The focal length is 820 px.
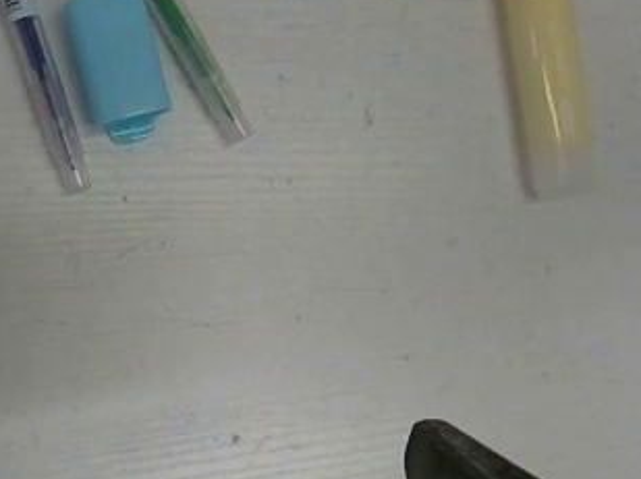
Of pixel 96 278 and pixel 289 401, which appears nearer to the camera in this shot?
pixel 96 278

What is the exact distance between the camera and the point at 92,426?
0.248 m

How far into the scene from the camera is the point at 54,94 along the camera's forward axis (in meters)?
0.243

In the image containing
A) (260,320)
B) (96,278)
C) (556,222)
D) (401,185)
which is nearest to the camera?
(96,278)

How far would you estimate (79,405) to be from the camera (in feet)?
0.811

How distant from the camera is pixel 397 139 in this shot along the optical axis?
29.2 cm

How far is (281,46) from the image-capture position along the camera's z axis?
0.277m

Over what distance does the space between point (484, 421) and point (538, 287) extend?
0.053 meters

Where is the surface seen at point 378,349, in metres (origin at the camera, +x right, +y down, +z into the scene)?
(0.020, 0.039, 0.287)

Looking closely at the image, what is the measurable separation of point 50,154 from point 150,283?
0.165ft

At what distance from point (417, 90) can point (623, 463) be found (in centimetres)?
16.4

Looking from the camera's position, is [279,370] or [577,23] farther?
[577,23]

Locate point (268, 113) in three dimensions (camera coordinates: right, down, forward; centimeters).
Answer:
(-1.8, -4.1, 27.4)

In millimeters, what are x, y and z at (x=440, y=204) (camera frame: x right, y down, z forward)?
(41, -12, 298)

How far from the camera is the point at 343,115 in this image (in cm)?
28.5

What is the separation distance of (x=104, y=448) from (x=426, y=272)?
0.416 feet

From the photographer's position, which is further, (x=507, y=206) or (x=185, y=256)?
(x=507, y=206)

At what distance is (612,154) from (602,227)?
0.027 meters

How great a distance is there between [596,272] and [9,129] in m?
0.217

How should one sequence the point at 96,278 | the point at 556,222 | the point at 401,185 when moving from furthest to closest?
the point at 556,222 > the point at 401,185 > the point at 96,278

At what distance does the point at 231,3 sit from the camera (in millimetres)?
271

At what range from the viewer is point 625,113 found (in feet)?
1.075

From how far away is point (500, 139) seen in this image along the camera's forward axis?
30.7 centimetres
